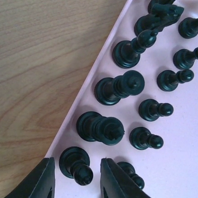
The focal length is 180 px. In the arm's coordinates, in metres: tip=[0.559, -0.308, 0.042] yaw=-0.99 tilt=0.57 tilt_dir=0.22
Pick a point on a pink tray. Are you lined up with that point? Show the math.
Pink tray: at (197, 154)
Going straight down, the gripper lands at: (78, 168)
Offset right in the picture ≈ 0.096 m
Offset up in the picture ≈ 0.000 m
Picture right, in the arm's axes = (cos(yaw), sin(yaw)) = (cos(-0.99), sin(-0.99)) = (0.549, -0.836)
Picture up, in the arm's axes = (-sin(yaw), cos(yaw)) = (0.836, 0.549)
Move = offset right · picture right + offset up · picture up = 0.096 · (0.549, -0.836) + 0.000 · (0.836, 0.549) = (0.053, -0.080) m
New position = tip + move = (0.559, -0.308) + (0.053, -0.080) = (0.612, -0.388) m
Length of the move = √(0.053² + (-0.080)²) = 0.096 m
Lined up (within 0.02 m)? 0.096 ≥ 0.02, so no
